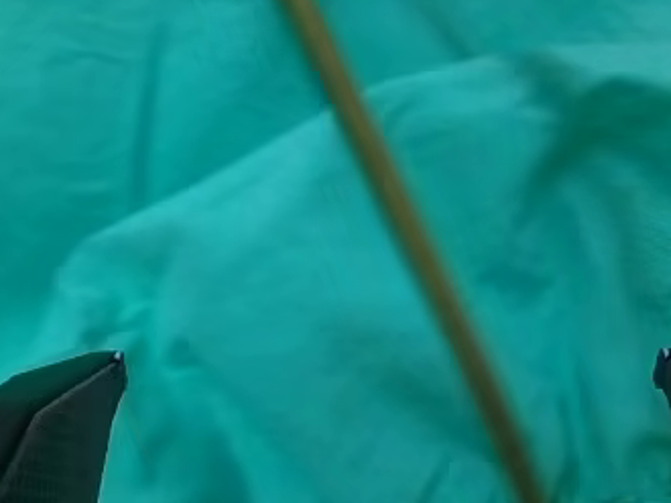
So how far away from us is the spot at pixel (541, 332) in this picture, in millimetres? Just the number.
112

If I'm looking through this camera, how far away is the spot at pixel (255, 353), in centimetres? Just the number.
11.1

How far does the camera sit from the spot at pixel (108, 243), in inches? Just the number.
4.7

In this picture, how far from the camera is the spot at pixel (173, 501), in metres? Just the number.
0.109

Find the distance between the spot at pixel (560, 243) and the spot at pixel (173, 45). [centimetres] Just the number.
6.8

